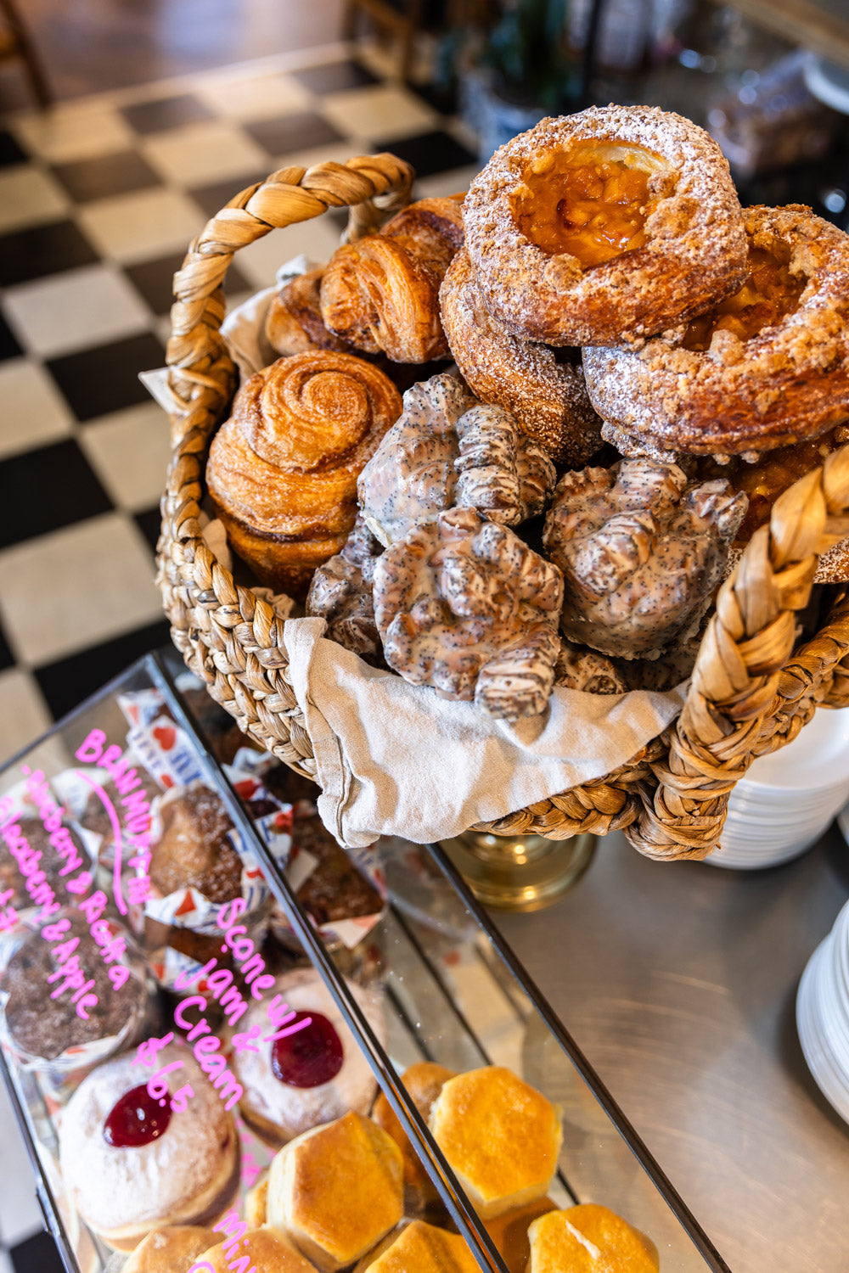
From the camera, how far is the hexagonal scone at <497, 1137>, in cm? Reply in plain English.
The hexagonal scone at <497, 1137> is at a depth of 57.0 cm.
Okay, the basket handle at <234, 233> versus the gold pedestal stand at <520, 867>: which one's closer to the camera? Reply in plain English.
The basket handle at <234, 233> and the gold pedestal stand at <520, 867> differ in depth, and the closer of them is the basket handle.
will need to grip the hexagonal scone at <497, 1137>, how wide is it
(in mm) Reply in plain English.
The hexagonal scone at <497, 1137> is roughly 65 mm across.
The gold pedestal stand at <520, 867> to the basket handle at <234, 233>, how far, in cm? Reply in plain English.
The distance of the gold pedestal stand at <520, 867> from the basket handle at <234, 233> is about 35.2 cm.
